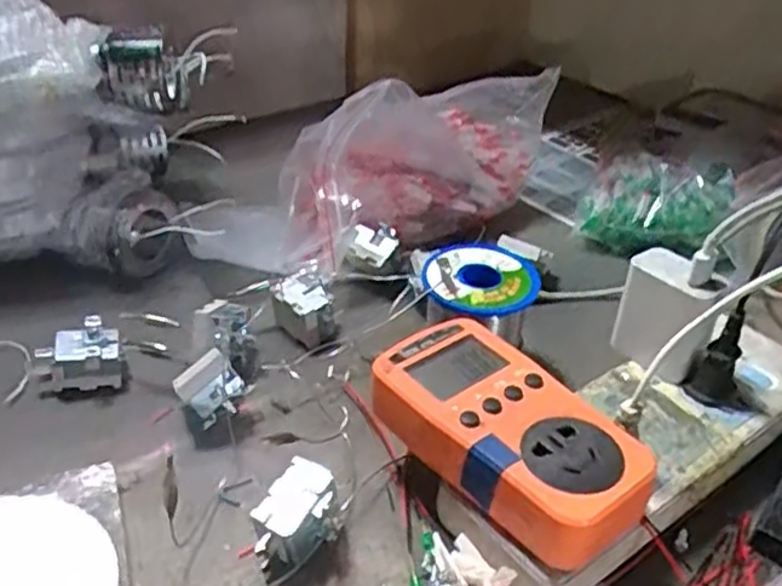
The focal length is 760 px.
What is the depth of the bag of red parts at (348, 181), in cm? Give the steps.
Opposite edges: (189, 222), (545, 112)
Actual size ~ 26.5 cm
Size in pixels = sqrt((545 - 189)**2 + (222 - 112)**2) = 373 px
Depth = focal length * actual size / size in pixels = 760 * 26.5 / 373 = 54.0 cm
